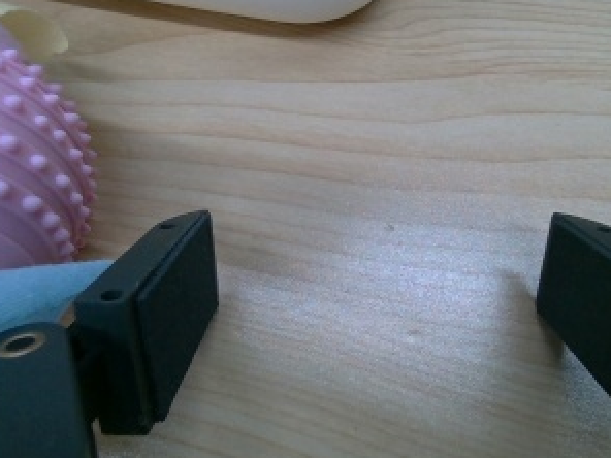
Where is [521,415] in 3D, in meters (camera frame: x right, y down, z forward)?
(0.044, 0.038, 0.088)

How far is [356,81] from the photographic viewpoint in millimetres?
133

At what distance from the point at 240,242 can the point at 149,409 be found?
0.168 ft

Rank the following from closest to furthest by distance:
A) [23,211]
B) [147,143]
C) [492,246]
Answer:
[23,211] → [492,246] → [147,143]

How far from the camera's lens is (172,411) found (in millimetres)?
94

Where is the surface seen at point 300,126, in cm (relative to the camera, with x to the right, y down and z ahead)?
(-0.1, -2.9, 12.6)

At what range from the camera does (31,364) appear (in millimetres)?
54

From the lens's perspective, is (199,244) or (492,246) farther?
(492,246)

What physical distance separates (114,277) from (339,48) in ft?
0.344

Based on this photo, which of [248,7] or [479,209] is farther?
[248,7]

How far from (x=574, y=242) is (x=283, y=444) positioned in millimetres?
66

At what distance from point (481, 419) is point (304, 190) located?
66 mm

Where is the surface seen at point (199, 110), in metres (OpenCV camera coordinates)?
(-0.030, -0.034, 0.131)

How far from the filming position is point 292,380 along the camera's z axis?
95 millimetres

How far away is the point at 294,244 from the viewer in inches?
4.31

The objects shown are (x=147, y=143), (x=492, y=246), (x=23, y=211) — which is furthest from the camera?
(x=147, y=143)

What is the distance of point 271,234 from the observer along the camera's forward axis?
4.38 inches

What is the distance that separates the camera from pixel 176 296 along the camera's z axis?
2.84 inches

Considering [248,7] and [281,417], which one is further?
[248,7]

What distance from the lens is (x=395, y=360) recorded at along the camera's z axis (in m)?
0.095

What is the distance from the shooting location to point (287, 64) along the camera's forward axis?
0.138 meters

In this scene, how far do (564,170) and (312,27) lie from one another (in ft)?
0.290

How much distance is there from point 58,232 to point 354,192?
6.5 cm
